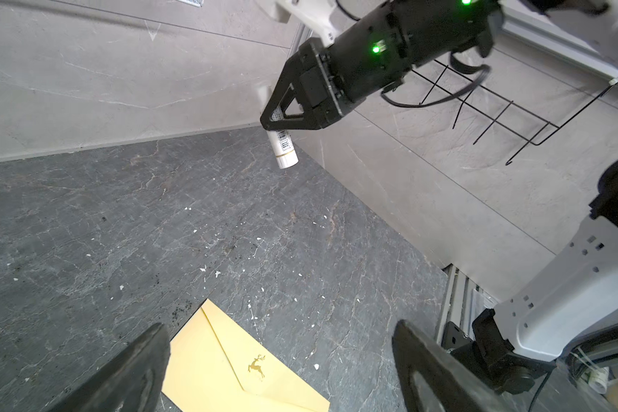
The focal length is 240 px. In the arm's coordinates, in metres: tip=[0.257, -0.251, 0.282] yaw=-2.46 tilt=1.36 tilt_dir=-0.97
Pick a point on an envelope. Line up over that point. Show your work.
Envelope: pixel (237, 371)
Where the gripper would land: below the image
Error right in the image ≈ 0.032 m
Error up in the image ≈ 0.069 m
Image right, in the arm's axes = (cos(yaw), sin(yaw)) = (cos(-2.46), sin(-2.46)) = (-0.777, -0.630)
Image up, in the arm's axes = (-sin(yaw), cos(yaw)) = (0.630, -0.777)
Move = error right × image right + error up × image up = 0.032 × (-0.777, -0.630) + 0.069 × (0.630, -0.777) = (0.019, -0.074) m
Target = tip + move = (0.257, -0.251) + (0.019, -0.074) = (0.276, -0.325) m
Length of the move = √(0.019² + (-0.074)²) = 0.076 m
Already lined up (within 0.02 m)? 0.076 ≥ 0.02, so no
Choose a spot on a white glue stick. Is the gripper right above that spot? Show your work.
White glue stick: pixel (283, 147)
Where the gripper would land: below the image
Error right in the image ≈ 0.018 m
Error up in the image ≈ 0.229 m
Image right, in the arm's axes = (cos(yaw), sin(yaw)) = (cos(-2.46), sin(-2.46)) = (-0.777, -0.630)
Image up, in the arm's axes = (-sin(yaw), cos(yaw)) = (0.630, -0.777)
Move = error right × image right + error up × image up = 0.018 × (-0.777, -0.630) + 0.229 × (0.630, -0.777) = (0.130, -0.189) m
Target = tip + move = (0.257, -0.251) + (0.130, -0.189) = (0.387, -0.440) m
Length of the move = √(0.130² + (-0.189)²) = 0.229 m
Lined up (within 0.02 m)? 0.229 ≥ 0.02, so no
